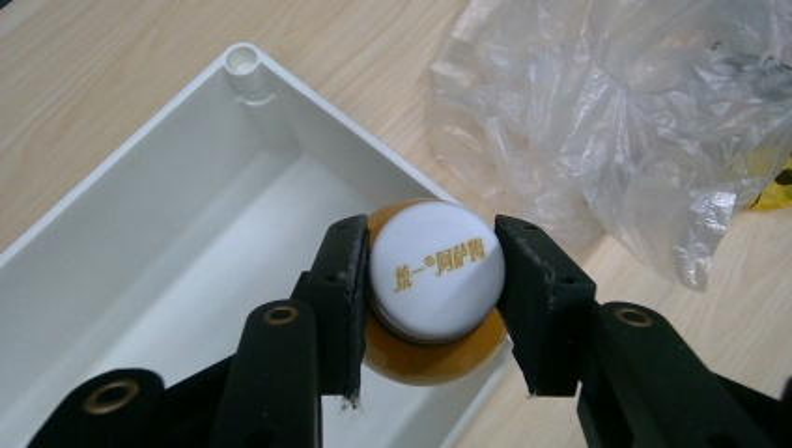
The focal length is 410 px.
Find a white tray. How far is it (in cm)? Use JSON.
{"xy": [176, 241], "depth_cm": 25.5}
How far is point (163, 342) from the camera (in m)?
0.242
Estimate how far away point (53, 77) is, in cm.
29.0
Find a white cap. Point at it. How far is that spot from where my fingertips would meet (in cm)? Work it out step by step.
Where the fingertips would meet: at (432, 247), depth ≈ 11.2 cm
White cap: at (438, 266), depth ≈ 8.9 cm
Ahead = object depth - fingertip depth = 8.9 - 11.2 = -2.3 cm
Right of the fingertips ≈ -0.1 cm
Down from the fingertips ≈ 0.3 cm
Straight-line distance = √(ahead² + right² + down²) = √((-2.3)² + (-0.1)² + 0.3²) = 2.3 cm
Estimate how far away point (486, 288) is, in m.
0.090
